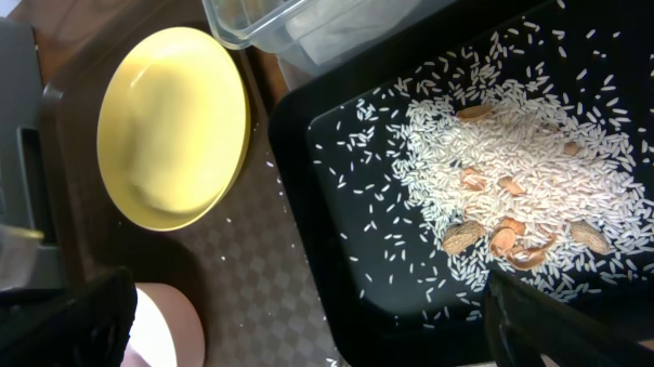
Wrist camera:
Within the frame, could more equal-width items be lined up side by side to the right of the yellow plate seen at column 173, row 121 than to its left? yes
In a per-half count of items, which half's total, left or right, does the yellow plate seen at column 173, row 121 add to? left
